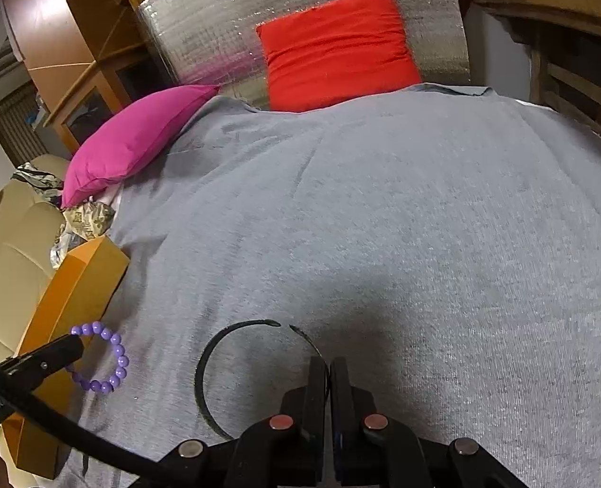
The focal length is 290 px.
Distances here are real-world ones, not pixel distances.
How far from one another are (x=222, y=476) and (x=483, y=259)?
0.715 ft

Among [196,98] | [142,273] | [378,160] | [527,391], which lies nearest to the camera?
[527,391]

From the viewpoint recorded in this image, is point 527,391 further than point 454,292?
No

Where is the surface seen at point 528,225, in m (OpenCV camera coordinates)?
(0.196, -0.024, 0.196)

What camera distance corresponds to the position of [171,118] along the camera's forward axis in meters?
0.568

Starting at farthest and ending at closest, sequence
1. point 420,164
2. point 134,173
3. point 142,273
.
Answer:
point 134,173, point 142,273, point 420,164

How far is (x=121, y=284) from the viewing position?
1.213ft

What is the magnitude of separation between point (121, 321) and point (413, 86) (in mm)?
703

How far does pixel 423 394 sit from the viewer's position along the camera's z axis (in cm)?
14.3

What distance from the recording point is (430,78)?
74.1 cm

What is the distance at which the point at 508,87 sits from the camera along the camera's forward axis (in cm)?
68.7

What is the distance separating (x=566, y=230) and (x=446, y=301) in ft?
0.470

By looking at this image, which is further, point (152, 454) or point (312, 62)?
point (312, 62)

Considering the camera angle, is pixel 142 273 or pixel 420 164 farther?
pixel 142 273

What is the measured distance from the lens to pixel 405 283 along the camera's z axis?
7.95 inches

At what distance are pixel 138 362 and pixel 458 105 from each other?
59.0 cm

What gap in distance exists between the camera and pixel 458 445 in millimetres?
56

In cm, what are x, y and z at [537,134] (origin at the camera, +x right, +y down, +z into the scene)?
(31.3, -16.7, 27.8)

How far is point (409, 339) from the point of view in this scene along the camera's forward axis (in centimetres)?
17.1

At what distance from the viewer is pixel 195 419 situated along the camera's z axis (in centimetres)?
18.0

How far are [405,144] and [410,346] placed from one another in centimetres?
27.2

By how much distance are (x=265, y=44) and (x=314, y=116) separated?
43.4 cm

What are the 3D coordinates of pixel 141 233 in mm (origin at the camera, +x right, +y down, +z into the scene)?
(-281, -28, 462)
